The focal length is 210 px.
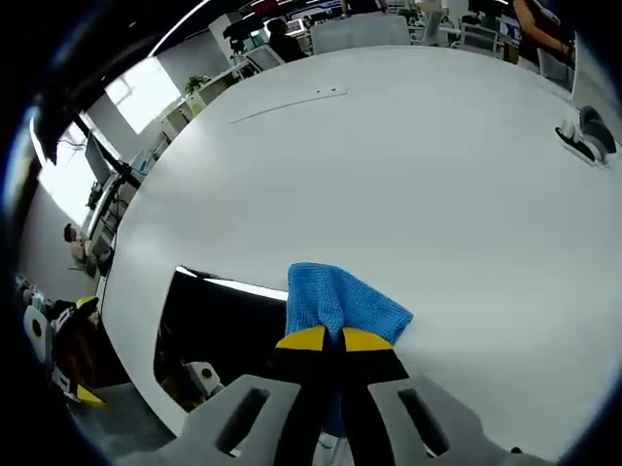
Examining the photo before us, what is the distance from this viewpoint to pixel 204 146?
38.5cm

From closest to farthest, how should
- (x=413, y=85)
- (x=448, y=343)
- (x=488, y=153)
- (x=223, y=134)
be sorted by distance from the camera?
(x=448, y=343), (x=488, y=153), (x=413, y=85), (x=223, y=134)

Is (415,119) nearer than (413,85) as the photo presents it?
Yes

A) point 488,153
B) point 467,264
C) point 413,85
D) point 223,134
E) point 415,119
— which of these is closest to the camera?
point 467,264

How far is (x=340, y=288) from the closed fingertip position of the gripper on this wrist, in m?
0.02

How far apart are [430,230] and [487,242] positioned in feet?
0.18

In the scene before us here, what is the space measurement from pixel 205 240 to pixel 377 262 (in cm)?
19.5

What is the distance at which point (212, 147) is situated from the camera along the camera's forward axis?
361mm

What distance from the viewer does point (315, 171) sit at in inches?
8.59

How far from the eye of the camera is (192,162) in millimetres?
360

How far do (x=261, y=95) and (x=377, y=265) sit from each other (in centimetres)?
55.7

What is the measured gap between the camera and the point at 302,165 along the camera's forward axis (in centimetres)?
23.0

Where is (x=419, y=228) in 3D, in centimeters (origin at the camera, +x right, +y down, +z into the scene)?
(7.9, -0.6, 15.2)

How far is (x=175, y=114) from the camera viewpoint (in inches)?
124.79

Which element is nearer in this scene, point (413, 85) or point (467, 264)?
point (467, 264)

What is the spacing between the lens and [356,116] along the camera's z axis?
25.8 centimetres

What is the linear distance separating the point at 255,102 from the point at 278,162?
13.47 inches

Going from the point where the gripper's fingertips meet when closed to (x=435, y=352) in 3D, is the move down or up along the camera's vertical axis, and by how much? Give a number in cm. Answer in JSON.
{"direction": "down", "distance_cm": 2.3}

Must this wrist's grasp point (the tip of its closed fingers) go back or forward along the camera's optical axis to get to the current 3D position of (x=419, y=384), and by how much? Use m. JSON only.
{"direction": "back", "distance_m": 0.077}

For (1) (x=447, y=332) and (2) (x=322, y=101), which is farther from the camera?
(2) (x=322, y=101)

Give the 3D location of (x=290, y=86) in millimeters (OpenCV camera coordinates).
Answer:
(-83, -391, 425)

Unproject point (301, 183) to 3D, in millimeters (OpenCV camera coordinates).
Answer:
(-22, -57, 214)

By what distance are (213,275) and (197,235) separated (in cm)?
7.7

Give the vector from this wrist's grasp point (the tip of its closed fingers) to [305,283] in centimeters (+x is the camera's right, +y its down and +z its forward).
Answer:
(-2.2, -2.4, 0.4)

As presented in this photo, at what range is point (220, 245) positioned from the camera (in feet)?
0.68

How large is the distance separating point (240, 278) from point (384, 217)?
0.14m

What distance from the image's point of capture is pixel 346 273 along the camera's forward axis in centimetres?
13.2
